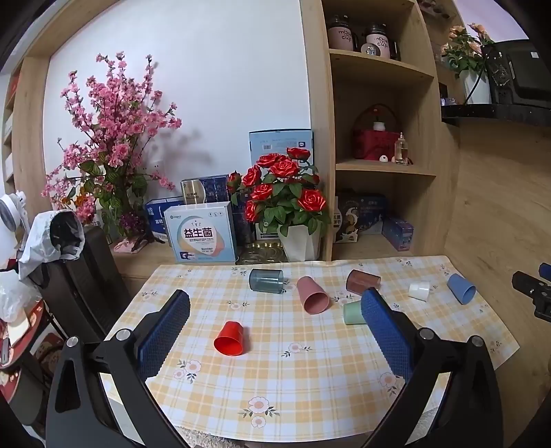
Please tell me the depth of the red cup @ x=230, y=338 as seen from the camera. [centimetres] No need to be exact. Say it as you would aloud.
Forty-three centimetres.
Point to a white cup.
x=419, y=290
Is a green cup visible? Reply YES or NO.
YES.
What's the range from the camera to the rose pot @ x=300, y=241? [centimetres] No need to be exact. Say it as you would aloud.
Seventy-two centimetres.
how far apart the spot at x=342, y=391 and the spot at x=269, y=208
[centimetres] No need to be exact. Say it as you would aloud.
Fifty centimetres.
